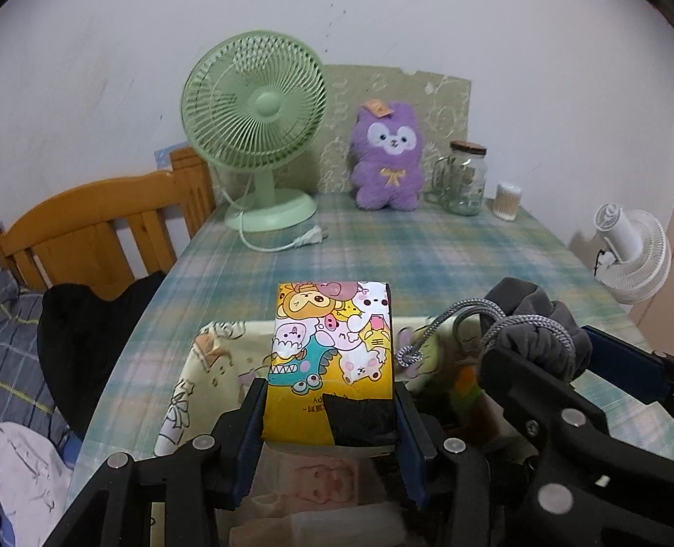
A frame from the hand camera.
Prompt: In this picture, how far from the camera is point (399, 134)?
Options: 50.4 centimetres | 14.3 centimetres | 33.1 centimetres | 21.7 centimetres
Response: 50.4 centimetres

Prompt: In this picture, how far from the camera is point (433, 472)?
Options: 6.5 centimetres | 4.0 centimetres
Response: 6.5 centimetres

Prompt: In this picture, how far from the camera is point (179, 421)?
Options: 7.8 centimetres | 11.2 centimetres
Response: 11.2 centimetres

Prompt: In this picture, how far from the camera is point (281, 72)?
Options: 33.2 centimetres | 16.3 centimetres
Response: 33.2 centimetres

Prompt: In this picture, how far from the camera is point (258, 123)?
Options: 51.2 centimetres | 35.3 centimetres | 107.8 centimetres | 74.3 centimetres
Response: 35.3 centimetres

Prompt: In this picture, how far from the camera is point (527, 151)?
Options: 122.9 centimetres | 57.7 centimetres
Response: 57.7 centimetres

